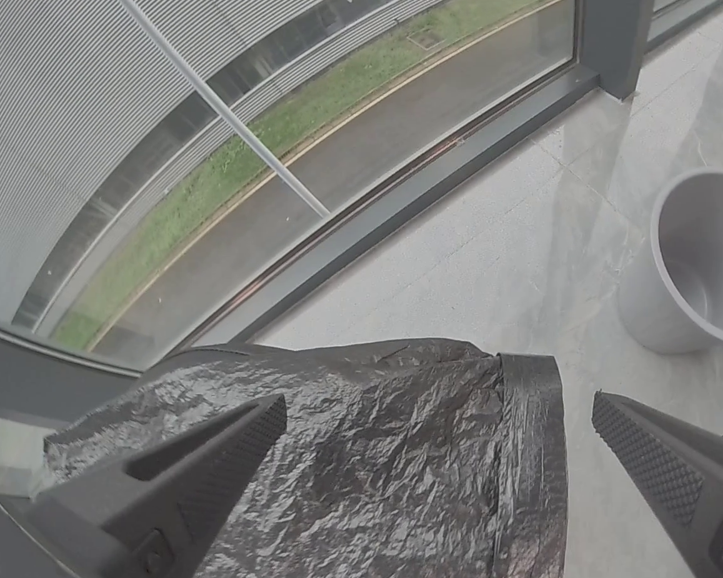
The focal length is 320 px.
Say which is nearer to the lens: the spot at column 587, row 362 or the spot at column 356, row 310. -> Closer: the spot at column 587, row 362
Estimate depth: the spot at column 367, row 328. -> Around 641 millimeters.
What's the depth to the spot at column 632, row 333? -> Somewhere near 409 millimeters.
